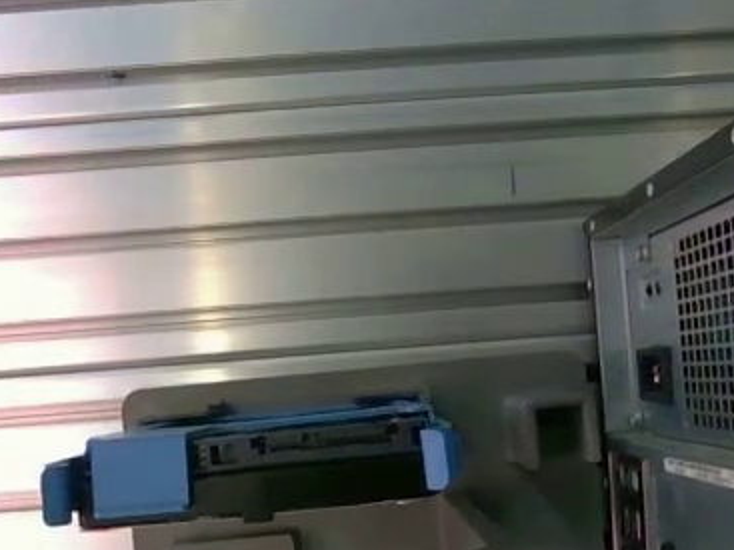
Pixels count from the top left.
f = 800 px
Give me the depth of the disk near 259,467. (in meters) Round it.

About 0.22 meters.

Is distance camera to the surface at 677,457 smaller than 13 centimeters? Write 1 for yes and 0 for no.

0

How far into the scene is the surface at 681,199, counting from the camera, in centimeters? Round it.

About 29 centimeters.

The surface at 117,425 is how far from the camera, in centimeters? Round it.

About 37 centimeters.

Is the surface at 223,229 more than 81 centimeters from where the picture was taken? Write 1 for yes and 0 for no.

0

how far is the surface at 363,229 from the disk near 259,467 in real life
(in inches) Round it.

About 7 inches.

